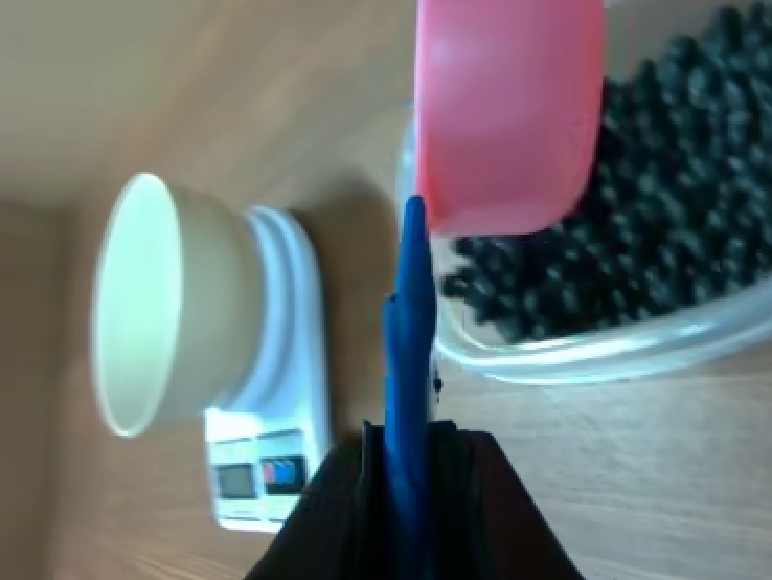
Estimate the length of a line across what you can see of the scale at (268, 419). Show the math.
Real size ~ 21.3 cm
Edge pixels: (267, 208), (267, 530)
Apparent size = 530 - 208 = 322 px
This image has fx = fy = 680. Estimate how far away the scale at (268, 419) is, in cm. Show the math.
Depth = focal length * real size / apparent size = 680 * 21.3 / 322 = 45.0 cm
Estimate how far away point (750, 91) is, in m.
0.209
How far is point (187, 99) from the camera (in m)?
0.713
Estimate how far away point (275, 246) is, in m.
0.439
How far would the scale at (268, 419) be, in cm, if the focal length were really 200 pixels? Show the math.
Depth = focal length * real size / apparent size = 200 * 21.3 / 322 = 13.2 cm
